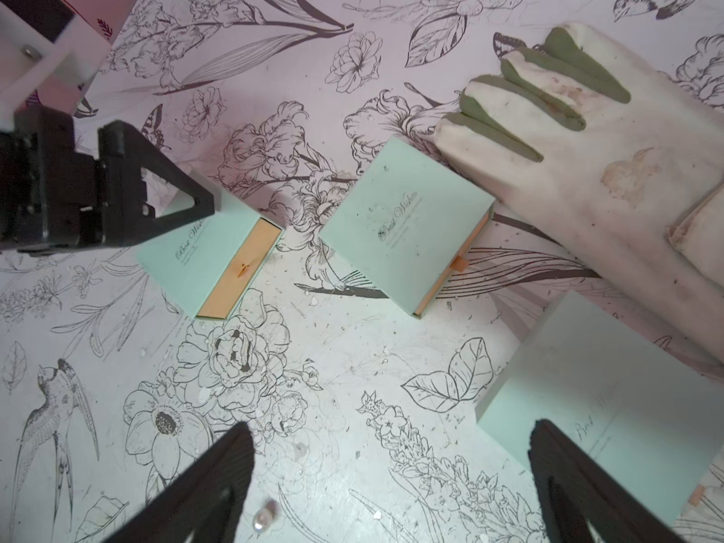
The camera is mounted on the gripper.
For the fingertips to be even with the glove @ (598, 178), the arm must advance 153 millimeters.
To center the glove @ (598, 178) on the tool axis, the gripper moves 143 millimeters right and 44 millimeters up.
